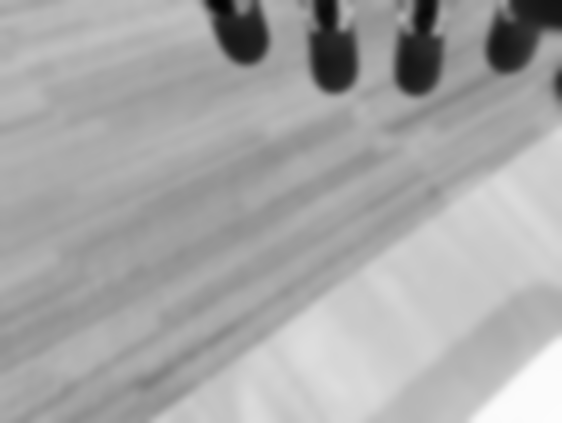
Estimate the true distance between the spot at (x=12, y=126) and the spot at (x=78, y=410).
303 mm
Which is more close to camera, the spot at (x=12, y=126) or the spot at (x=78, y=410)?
the spot at (x=78, y=410)
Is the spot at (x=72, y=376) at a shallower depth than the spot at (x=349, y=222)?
yes
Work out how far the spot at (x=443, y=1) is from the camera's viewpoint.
154 mm
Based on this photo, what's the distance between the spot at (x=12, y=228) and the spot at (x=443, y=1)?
595 mm
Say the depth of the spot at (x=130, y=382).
627 mm
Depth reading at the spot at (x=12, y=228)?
666 mm
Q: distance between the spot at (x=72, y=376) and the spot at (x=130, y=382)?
49 mm
